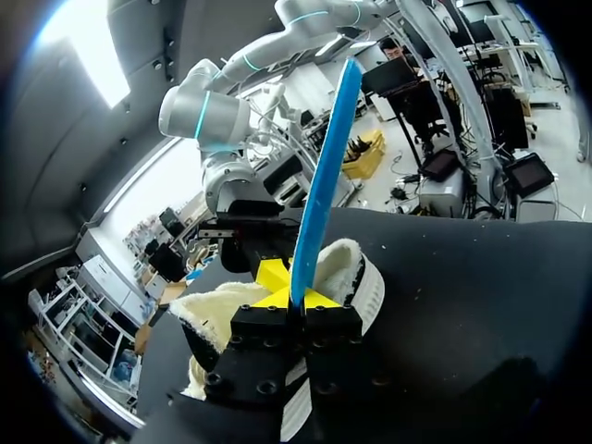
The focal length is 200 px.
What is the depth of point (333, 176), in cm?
8.0
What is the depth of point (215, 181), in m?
0.271
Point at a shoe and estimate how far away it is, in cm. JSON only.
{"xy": [356, 277], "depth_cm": 14.8}
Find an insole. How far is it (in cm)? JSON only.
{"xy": [326, 176], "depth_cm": 8.0}
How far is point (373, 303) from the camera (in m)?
0.148
